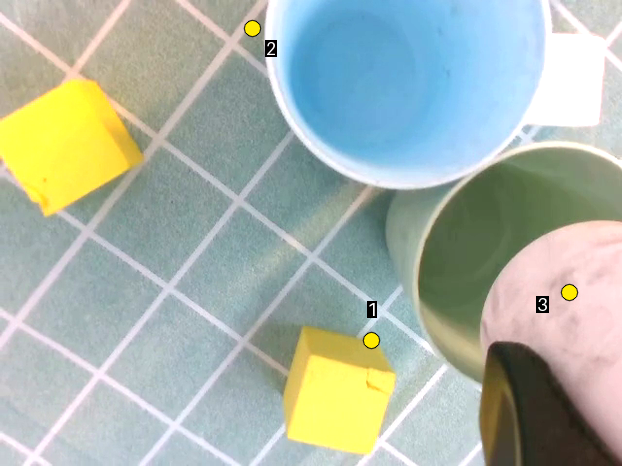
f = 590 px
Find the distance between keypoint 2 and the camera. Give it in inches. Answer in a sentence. The depth of keypoint 2 is 9.4 inches.
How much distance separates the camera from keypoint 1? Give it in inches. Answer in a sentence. The camera depth at keypoint 1 is 10.3 inches.
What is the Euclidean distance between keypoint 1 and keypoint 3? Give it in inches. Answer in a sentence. Going straight from keypoint 1 to keypoint 3 covers 6.4 inches.
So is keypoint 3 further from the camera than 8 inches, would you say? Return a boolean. false
